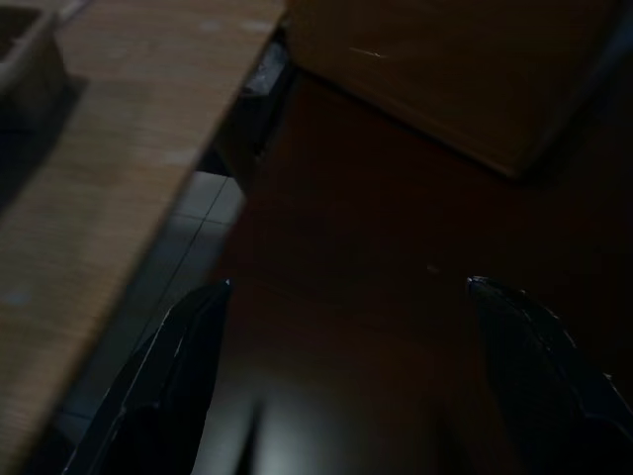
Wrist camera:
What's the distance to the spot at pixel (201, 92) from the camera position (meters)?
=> Roughly 0.283 meters
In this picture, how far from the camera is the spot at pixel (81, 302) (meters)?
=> Roughly 0.185 meters
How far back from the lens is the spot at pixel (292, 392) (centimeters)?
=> Roughly 17.1 centimeters
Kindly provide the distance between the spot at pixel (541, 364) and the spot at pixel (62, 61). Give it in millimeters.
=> Roughly 320 millimeters
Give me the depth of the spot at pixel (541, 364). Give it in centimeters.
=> Roughly 7.4 centimeters
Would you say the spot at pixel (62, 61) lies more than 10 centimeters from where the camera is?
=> Yep
